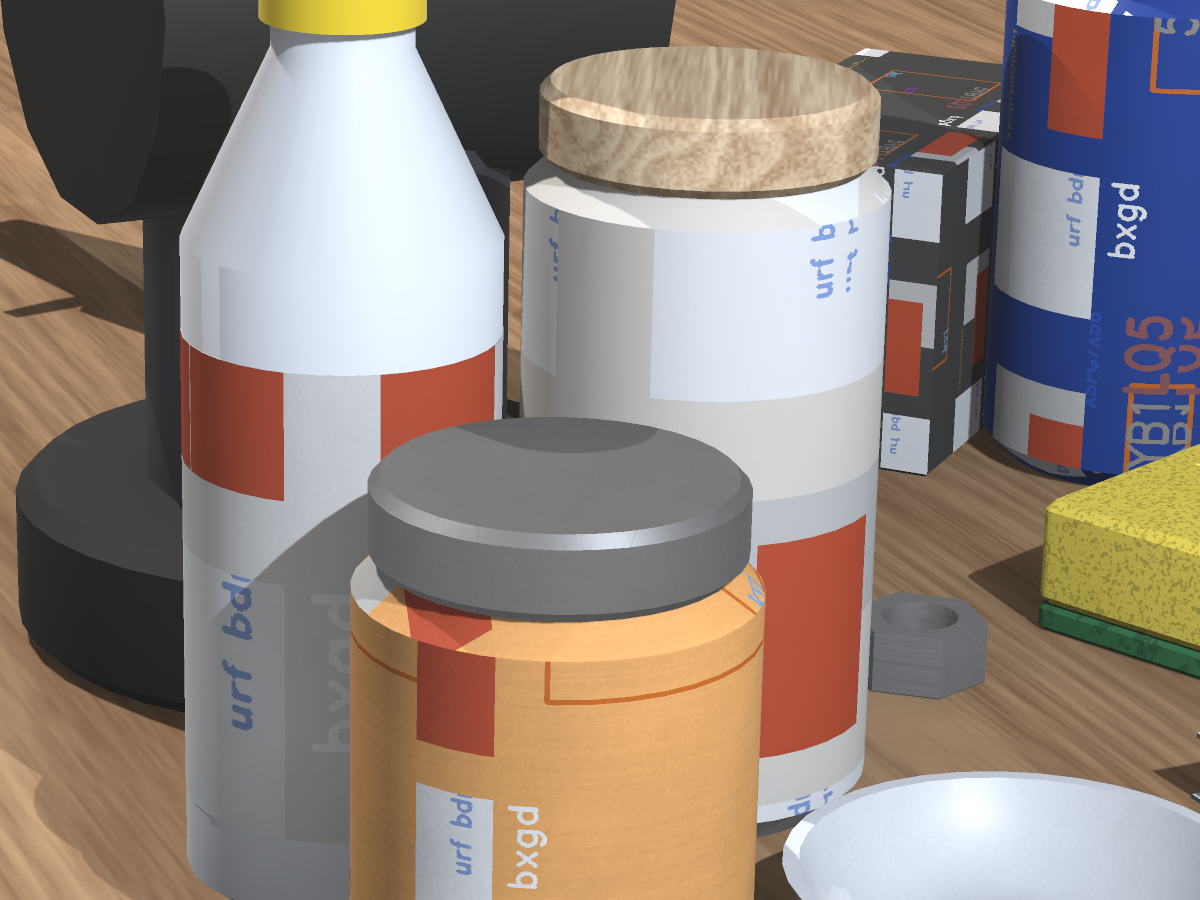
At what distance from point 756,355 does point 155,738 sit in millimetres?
163

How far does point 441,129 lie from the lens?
0.685 meters

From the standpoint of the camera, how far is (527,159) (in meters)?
0.808

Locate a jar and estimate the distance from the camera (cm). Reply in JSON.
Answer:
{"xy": [555, 668], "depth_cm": 61.6}

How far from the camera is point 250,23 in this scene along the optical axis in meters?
0.749

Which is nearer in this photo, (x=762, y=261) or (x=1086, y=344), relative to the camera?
(x=762, y=261)

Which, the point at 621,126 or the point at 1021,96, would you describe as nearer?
the point at 621,126

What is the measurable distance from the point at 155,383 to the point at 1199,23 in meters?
0.265

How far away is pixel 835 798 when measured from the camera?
750 mm

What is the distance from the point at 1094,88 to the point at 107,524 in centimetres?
26.7

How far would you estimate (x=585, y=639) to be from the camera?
61.8 cm

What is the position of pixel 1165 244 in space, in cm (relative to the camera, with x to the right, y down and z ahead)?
(13.6, -4.9, 92.3)

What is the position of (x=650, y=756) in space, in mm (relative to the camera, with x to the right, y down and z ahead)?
(8, 50, 625)

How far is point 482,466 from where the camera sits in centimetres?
64.5

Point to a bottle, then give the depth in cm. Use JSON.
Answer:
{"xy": [301, 406], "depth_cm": 67.8}

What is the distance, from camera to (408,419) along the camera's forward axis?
2.236 ft

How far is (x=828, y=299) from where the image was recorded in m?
0.712

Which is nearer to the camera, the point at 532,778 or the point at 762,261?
the point at 532,778

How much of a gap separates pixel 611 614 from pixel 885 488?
1.104 feet
